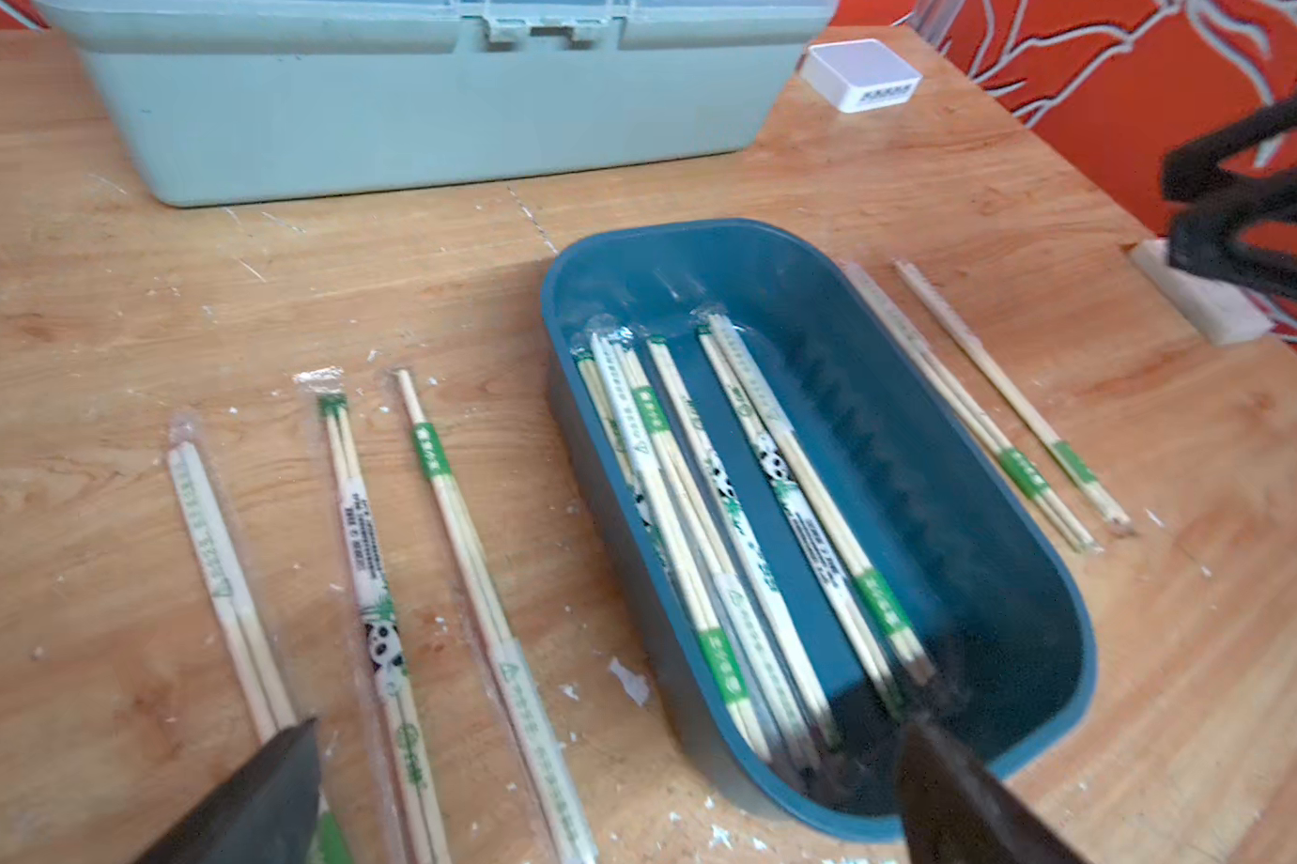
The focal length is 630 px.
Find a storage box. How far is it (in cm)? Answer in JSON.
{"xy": [332, 22], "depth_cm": 27.7}
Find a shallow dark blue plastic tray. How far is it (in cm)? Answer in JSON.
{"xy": [971, 565], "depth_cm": 27.7}
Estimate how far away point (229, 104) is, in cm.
29.4
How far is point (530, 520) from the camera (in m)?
0.280
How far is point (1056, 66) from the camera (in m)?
0.680
